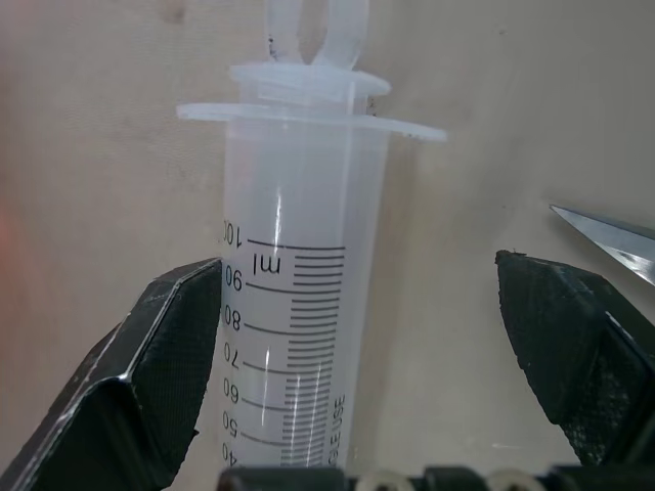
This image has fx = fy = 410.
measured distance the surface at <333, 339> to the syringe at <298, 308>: 1.2 cm
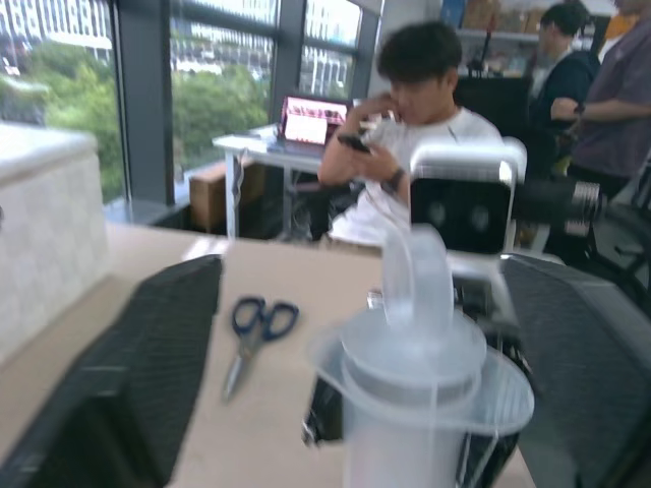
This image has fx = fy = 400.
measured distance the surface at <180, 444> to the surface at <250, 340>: 35.9 cm
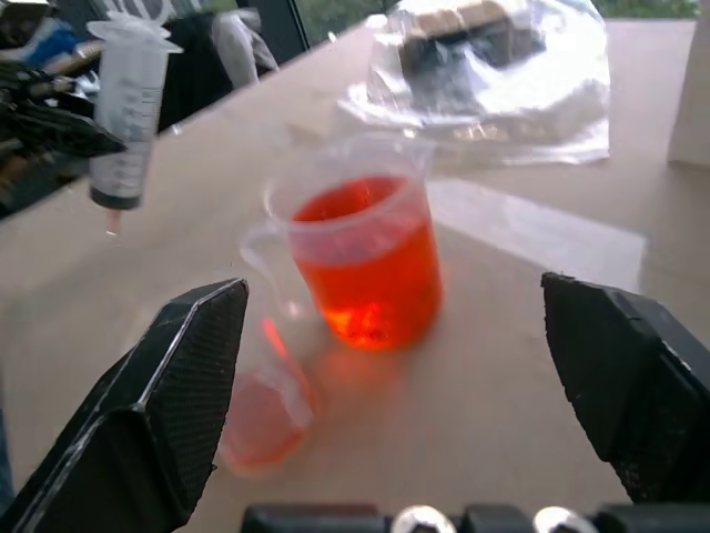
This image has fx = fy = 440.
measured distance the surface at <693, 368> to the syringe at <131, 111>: 37.8 cm
